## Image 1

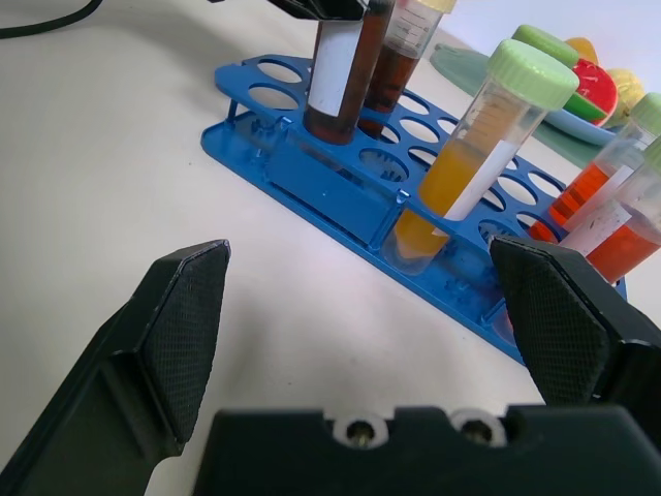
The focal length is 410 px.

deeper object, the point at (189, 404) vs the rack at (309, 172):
the rack at (309, 172)
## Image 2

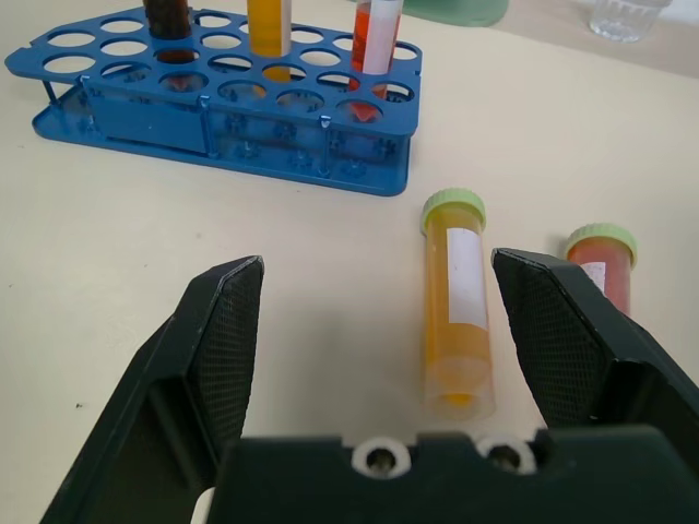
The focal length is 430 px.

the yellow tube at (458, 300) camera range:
20 cm
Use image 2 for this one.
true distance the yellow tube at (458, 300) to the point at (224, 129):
17 cm
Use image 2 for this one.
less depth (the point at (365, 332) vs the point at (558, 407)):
the point at (558, 407)
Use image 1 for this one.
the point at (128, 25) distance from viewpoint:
29 cm
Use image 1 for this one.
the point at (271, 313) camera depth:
18 cm
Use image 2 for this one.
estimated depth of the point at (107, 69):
25 cm
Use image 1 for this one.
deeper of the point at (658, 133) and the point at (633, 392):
the point at (658, 133)
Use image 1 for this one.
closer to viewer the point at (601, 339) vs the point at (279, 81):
the point at (601, 339)
